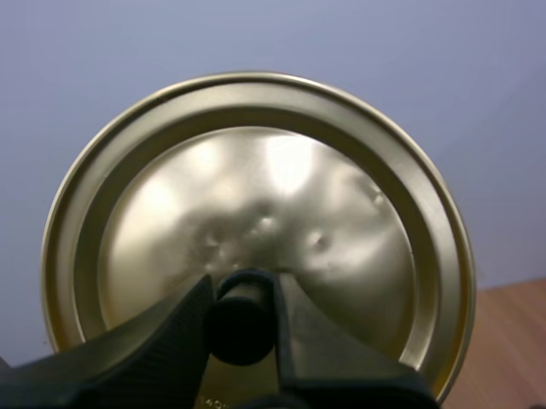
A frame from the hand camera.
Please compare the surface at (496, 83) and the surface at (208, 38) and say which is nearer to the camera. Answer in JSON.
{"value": "surface at (208, 38)"}
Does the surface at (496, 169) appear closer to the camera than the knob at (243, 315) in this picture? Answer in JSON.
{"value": false}
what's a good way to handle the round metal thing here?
hold it firmly by the black knob and keep it steady so the thin metal doesn't get more dents.
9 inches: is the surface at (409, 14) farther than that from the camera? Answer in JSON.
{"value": true}
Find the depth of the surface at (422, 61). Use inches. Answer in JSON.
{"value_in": 15.4}
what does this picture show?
a round, shiny metal lid-like disc with a dark knob in front of it, near dark gripper fingers, with a plain pale wall behind.
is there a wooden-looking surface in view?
yes, on the right side
